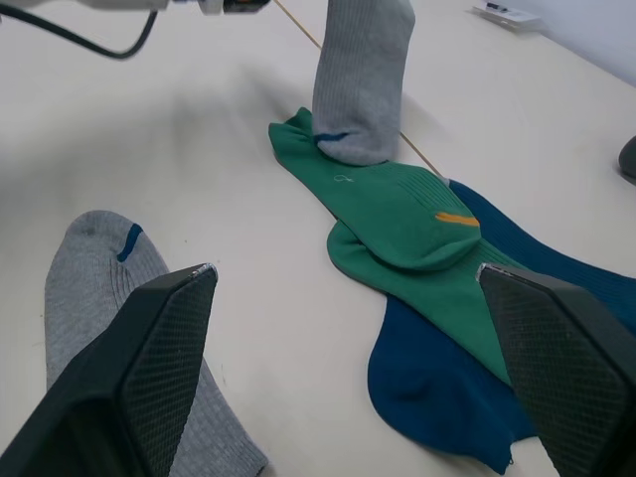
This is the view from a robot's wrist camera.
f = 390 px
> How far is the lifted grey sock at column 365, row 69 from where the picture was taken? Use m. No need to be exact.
Approx. 0.32 metres.
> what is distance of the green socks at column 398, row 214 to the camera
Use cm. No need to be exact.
Approx. 28 centimetres.
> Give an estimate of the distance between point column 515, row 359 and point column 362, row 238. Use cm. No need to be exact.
Approx. 20 centimetres.
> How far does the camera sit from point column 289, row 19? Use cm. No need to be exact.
Approx. 56 centimetres.
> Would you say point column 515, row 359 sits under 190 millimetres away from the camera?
Yes.
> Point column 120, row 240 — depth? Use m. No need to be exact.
Approx. 0.25 metres.
